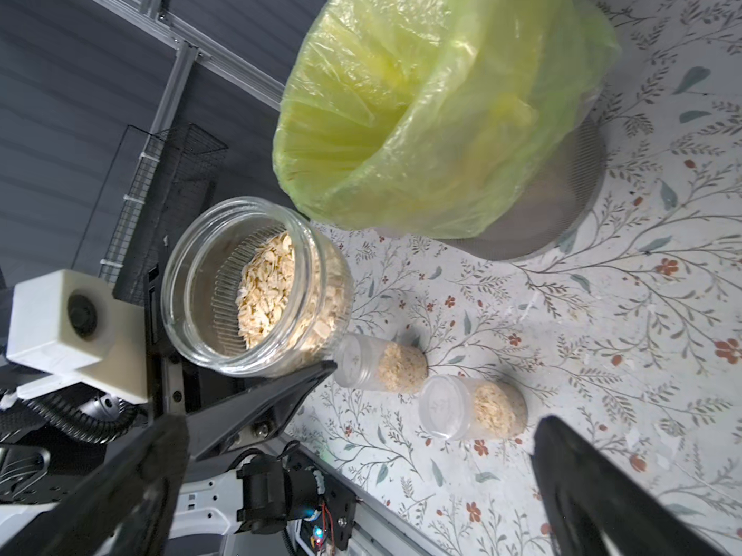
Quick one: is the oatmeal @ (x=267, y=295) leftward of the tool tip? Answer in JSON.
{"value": true}
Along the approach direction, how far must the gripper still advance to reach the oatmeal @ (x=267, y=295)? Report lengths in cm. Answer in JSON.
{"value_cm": 9.3}
